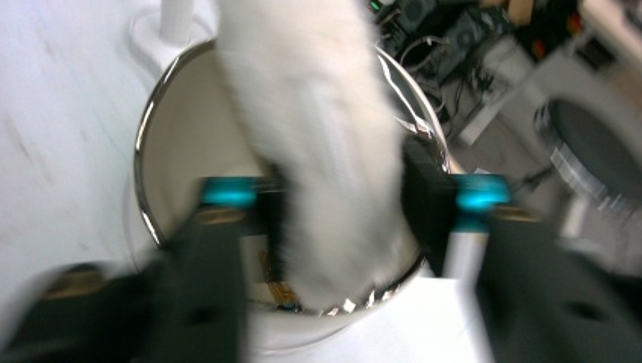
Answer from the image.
- the point at (618, 67) depth (metres): 1.51
- the point at (439, 83) observed depth (metres): 1.60
- camera-to-point at (573, 206) distance (metres): 1.54
- depth of the point at (459, 83) (metres): 1.73
- the point at (124, 150) range from camera (metres): 0.19
- nearer item, the point at (550, 71) vs the point at (88, 186): point at (88, 186)
- Distance (the point at (459, 83), the point at (573, 206)) (metres): 0.80
- line length the point at (124, 150) to the point at (618, 67) (metres): 2.05
